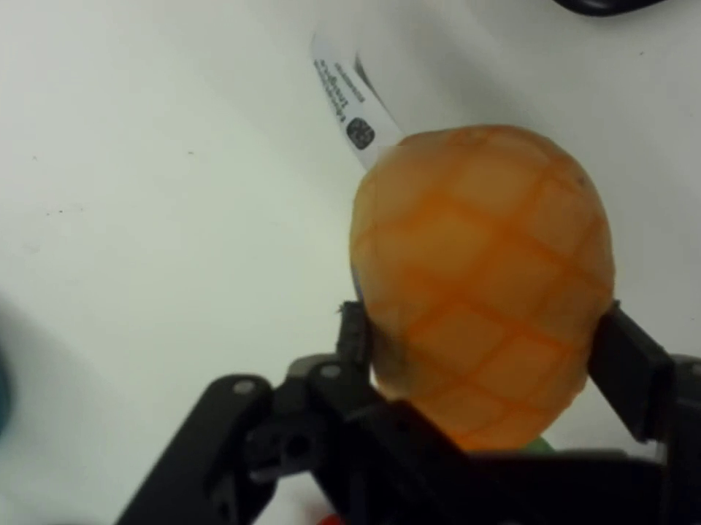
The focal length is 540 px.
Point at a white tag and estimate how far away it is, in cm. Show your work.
Position in the image: (372, 133)
Edge pixels: (332, 108), (367, 84)
Size in pixels = √((367 − 332)² + (108 − 84)²) = 42 px
Real size ≈ 2.0 cm
Depth = focal length × real size ÷ size in pixels = 540 × 2.0 ÷ 42 = 25.7 cm
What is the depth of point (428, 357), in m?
0.142
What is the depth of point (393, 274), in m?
0.140
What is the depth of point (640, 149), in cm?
26.8
